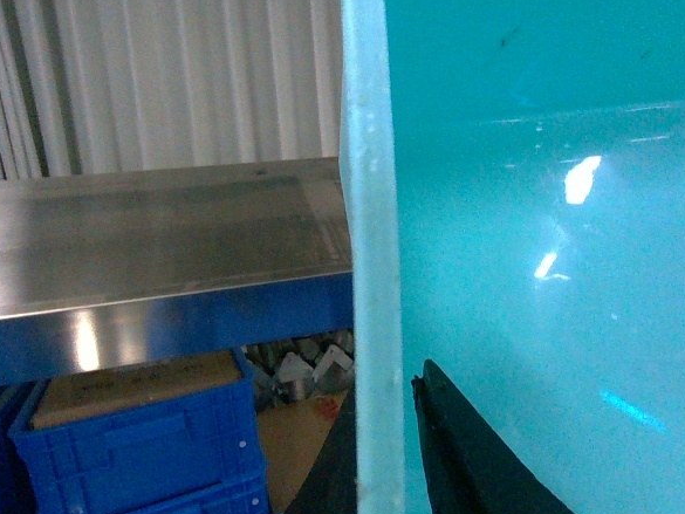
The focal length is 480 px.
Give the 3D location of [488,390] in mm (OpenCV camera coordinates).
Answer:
(47, 43, 150)

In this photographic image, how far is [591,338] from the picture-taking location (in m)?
0.156

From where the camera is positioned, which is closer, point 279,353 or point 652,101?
point 652,101

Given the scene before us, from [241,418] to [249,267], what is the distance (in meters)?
0.275

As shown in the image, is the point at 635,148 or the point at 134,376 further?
the point at 134,376

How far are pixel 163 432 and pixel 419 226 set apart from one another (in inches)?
24.97

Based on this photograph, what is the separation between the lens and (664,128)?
17.0cm

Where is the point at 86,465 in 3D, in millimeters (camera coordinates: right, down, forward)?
(-346, 283, 649)

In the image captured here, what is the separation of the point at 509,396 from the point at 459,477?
0.081 metres

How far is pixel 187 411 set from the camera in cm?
68.4

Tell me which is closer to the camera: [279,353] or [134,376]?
[134,376]

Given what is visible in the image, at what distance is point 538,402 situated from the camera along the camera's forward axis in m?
0.153

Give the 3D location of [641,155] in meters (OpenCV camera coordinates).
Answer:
(0.108, -0.037, 0.167)

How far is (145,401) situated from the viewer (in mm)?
684

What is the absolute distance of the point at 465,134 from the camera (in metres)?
0.162

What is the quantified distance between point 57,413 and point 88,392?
65mm

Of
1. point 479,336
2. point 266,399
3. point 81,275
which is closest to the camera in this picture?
point 479,336

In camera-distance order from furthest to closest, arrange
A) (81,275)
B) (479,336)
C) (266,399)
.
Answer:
1. (266,399)
2. (81,275)
3. (479,336)

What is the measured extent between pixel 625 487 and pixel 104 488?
706mm

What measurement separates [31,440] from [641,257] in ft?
2.368

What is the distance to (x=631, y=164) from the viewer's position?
0.166 meters

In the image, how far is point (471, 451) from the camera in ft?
0.245

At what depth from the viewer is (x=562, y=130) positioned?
16.6 cm
